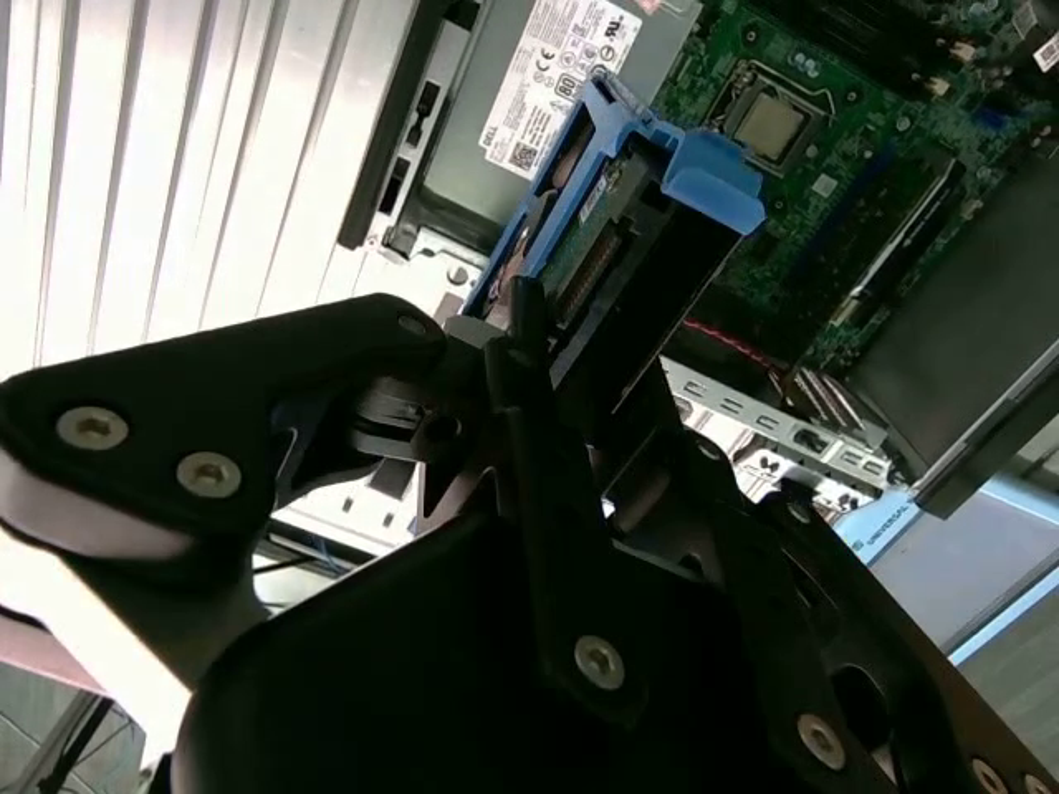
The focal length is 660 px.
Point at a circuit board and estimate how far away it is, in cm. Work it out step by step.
Position in the image: (862, 157)
Edge pixels: (854, 63), (854, 359)
Apparent span = 359 - 63 = 296 px
True span ≈ 20.3 cm
Depth = focal length · true span / apparent span = 660 · 20.3 / 296 = 45.3 cm
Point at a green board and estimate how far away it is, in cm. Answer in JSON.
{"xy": [872, 119], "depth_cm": 40.5}
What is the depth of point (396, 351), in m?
0.10
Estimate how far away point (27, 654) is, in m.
0.08
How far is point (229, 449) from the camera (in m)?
0.07
